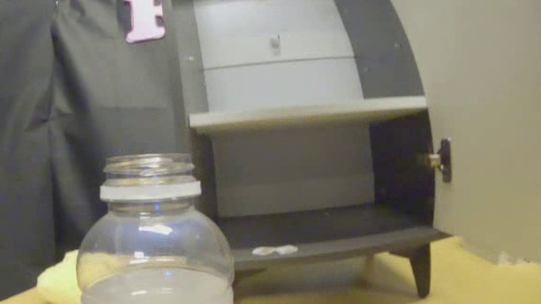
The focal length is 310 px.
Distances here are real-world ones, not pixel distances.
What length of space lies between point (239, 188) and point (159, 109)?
52.4 centimetres

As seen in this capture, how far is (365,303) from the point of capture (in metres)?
0.449

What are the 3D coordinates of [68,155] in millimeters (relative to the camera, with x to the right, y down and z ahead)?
(-699, 14, 891)

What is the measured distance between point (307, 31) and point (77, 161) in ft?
2.896

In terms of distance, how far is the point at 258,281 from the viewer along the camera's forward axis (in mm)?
580

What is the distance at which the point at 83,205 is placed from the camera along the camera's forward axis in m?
0.888

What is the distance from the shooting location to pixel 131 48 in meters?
1.057

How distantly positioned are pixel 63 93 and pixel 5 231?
2.068 feet

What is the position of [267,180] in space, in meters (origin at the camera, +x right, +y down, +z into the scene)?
(-0.005, 0.069, 0.657)

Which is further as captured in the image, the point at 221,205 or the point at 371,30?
the point at 221,205

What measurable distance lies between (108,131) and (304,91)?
680mm

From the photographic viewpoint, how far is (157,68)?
1.044m

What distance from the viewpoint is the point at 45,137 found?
85.6 centimetres

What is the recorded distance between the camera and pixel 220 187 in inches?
25.66

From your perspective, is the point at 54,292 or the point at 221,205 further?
the point at 221,205

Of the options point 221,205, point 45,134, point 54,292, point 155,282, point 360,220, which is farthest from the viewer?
point 45,134

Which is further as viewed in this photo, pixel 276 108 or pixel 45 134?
pixel 45 134

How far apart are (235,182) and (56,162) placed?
2.319ft

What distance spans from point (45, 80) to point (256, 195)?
95.9 centimetres

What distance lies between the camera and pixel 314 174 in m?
0.661

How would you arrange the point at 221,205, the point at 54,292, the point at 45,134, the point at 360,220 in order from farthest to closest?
the point at 45,134
the point at 221,205
the point at 360,220
the point at 54,292

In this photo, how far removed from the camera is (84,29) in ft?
3.393

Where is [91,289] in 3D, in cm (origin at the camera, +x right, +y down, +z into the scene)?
(-5.9, 5.7, 8.3)
